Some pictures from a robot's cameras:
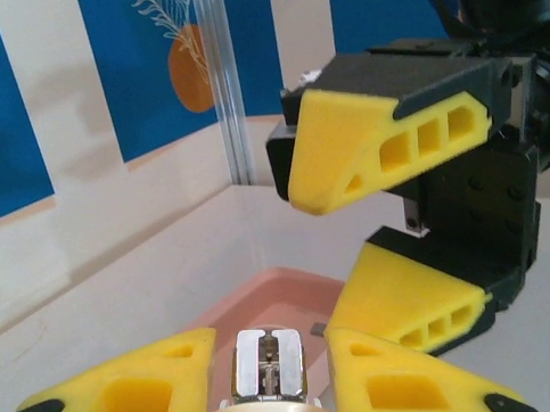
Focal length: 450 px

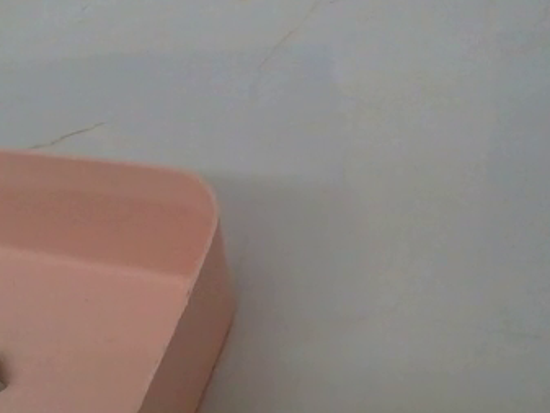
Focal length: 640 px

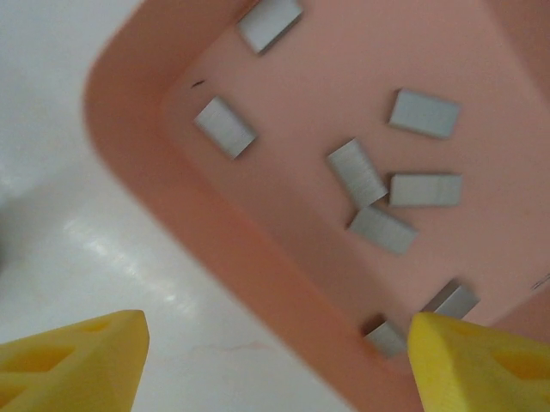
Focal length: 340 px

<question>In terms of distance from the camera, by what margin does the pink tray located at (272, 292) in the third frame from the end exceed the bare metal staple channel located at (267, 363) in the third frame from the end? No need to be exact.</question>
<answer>The additional distance from the camera to the pink tray located at (272, 292) in the third frame from the end, beyond the bare metal staple channel located at (267, 363) in the third frame from the end, is 0.40 m.</answer>
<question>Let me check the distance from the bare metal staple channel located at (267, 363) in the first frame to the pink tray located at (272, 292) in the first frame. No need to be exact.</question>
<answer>From the bare metal staple channel located at (267, 363) in the first frame to the pink tray located at (272, 292) in the first frame it is 0.41 m.</answer>
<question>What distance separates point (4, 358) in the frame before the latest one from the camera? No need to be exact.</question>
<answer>Looking through the camera, point (4, 358) in the frame before the latest one is about 0.20 m away.</answer>
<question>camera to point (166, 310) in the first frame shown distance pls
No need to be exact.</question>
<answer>Looking through the camera, point (166, 310) in the first frame shown is about 0.53 m away.</answer>
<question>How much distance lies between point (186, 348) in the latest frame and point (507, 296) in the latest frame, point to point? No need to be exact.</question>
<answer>Point (507, 296) in the latest frame lies at a distance from point (186, 348) in the latest frame of about 0.15 m.</answer>
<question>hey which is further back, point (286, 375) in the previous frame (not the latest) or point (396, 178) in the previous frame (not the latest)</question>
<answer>Given point (286, 375) in the previous frame (not the latest) and point (396, 178) in the previous frame (not the latest), the farther one from the lens is point (396, 178) in the previous frame (not the latest).</answer>
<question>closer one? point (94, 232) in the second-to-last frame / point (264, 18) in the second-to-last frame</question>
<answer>Point (94, 232) in the second-to-last frame and point (264, 18) in the second-to-last frame differ in depth, and the closer of them is point (94, 232) in the second-to-last frame.</answer>
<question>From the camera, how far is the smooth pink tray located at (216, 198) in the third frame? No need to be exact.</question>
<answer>The camera is separated from the smooth pink tray located at (216, 198) in the third frame by 0.13 m.</answer>
